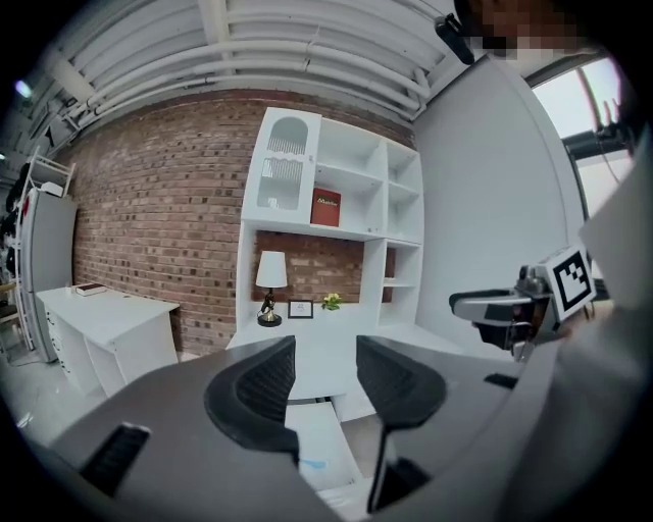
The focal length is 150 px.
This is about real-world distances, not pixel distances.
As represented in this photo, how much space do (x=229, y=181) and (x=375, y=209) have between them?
0.953m

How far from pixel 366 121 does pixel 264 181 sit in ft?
3.952

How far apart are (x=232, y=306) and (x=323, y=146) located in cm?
122.0

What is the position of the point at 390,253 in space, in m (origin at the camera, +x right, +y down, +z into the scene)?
(0.501, -0.053, 1.135)

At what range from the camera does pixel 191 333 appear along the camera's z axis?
2.648 ft

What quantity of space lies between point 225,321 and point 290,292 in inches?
18.97

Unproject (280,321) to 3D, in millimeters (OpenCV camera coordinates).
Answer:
(-237, 324, 761)

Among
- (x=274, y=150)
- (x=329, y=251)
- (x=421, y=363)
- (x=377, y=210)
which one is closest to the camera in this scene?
(x=421, y=363)

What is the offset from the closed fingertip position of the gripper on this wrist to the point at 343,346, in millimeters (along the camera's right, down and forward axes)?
(69, 317, 499)

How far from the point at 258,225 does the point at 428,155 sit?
5.120 feet

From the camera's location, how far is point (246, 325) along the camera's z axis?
0.686m

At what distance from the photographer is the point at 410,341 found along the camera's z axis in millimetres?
649

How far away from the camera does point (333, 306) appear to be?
869mm

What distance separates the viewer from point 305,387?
360 mm

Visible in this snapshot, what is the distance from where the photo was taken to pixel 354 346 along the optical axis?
612mm

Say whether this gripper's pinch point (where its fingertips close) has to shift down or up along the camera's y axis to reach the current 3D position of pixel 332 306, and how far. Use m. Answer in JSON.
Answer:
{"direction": "down", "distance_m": 0.215}

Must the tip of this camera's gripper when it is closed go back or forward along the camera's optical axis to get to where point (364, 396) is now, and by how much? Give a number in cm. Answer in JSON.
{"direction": "forward", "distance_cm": 27.1}

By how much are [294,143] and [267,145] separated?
128 mm

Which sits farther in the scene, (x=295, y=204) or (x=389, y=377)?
(x=295, y=204)

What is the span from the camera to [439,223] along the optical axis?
105.5 centimetres

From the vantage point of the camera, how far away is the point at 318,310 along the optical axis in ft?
3.046

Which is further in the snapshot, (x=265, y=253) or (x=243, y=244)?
(x=265, y=253)

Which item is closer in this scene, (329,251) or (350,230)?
(350,230)

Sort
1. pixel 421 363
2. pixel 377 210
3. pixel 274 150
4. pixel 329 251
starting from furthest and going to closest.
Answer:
pixel 329 251 → pixel 377 210 → pixel 274 150 → pixel 421 363

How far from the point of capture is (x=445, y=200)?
991mm

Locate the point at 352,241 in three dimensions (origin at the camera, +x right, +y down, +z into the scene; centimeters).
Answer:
(19.1, -13.4, 106.4)

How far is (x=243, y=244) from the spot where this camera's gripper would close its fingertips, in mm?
650
